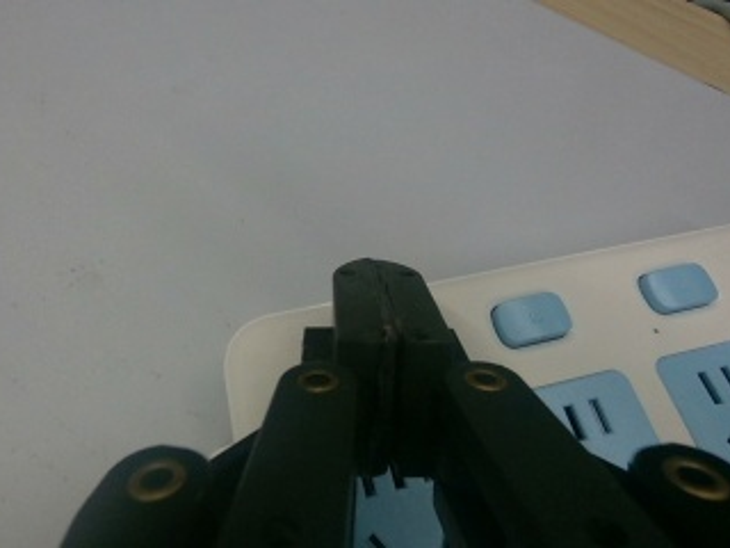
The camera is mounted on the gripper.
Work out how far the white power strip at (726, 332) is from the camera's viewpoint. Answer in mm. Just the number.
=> 129
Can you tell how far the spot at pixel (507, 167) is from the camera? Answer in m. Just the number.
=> 0.185
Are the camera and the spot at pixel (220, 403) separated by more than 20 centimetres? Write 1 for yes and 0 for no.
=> 0
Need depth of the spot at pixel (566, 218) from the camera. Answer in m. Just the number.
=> 0.178
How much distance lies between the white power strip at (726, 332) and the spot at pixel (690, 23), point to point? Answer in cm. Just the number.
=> 21.8
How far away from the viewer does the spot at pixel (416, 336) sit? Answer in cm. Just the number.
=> 7.8
